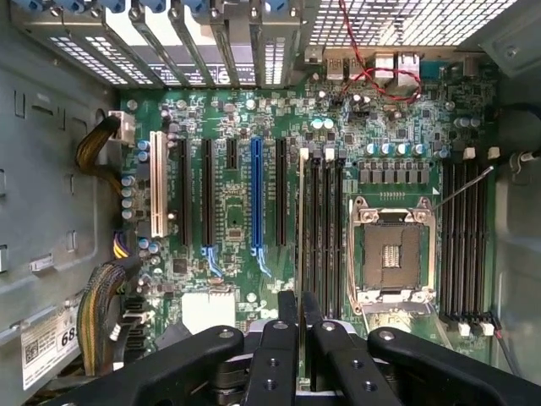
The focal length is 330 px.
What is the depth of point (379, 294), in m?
0.287
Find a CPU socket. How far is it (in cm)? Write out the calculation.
Location: (390, 254)
Edges: (392, 208), (395, 302)
Size in pixels = √((395 − 392)² + (302 − 208)²) = 94 px
Real size ≈ 8.1 cm
Distance from the camera = focal length × real size ÷ size in pixels = 330 × 8.1 ÷ 94 = 28.4 cm
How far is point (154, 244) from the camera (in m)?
0.276
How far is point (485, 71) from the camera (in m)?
0.281
